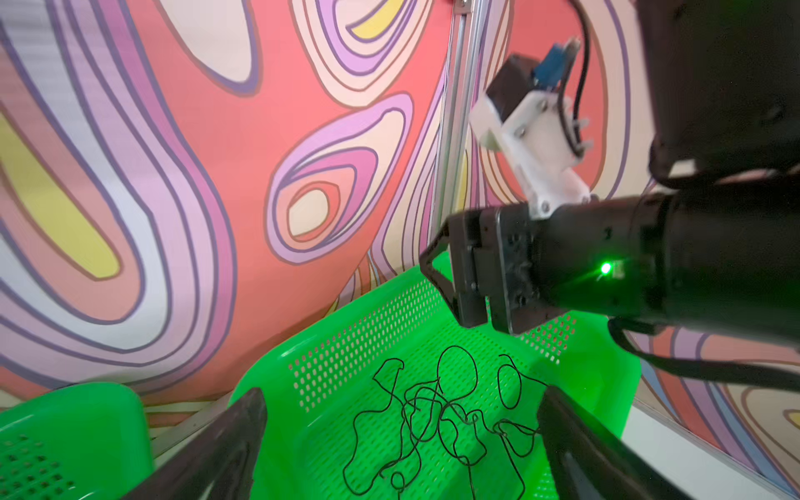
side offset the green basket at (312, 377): Left by 9.9 cm
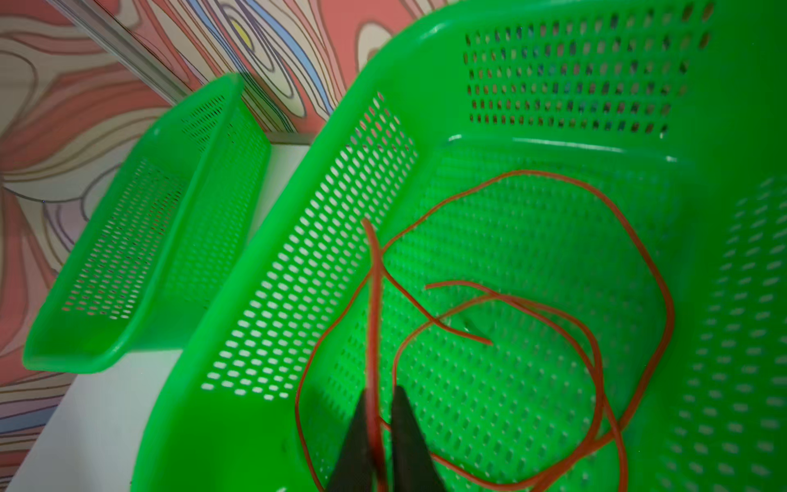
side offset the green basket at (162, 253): Left by 20.6 cm
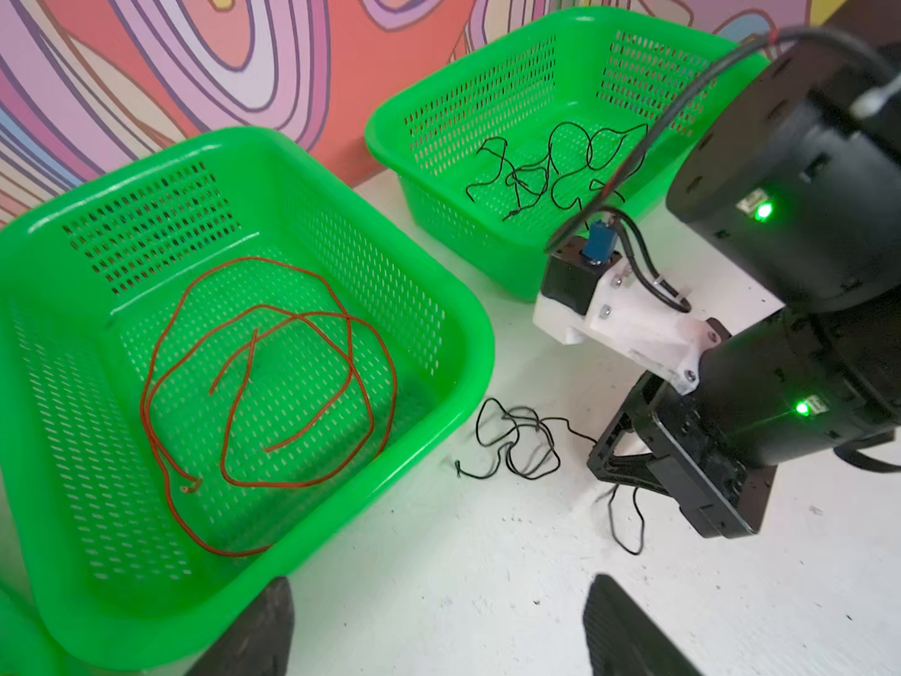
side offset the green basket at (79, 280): Left by 32.2 cm
